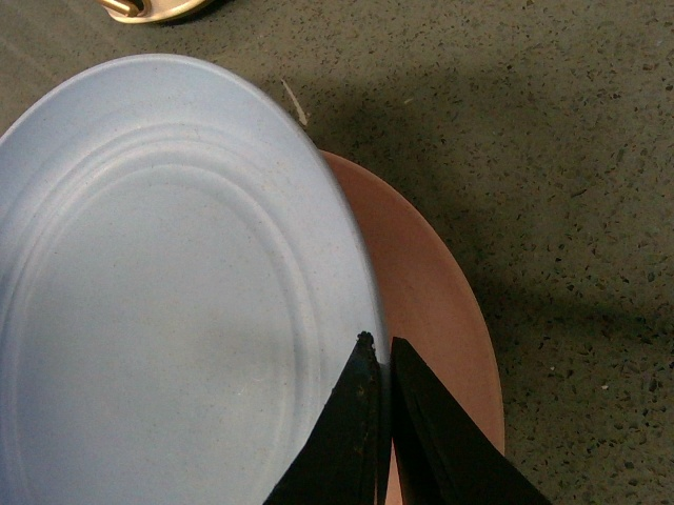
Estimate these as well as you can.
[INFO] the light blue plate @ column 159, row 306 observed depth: 0.146 m
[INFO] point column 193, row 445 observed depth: 0.133 m
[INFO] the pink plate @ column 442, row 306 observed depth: 0.143 m
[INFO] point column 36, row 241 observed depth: 0.181 m
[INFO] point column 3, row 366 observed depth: 0.178 m
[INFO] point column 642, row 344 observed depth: 0.141 m
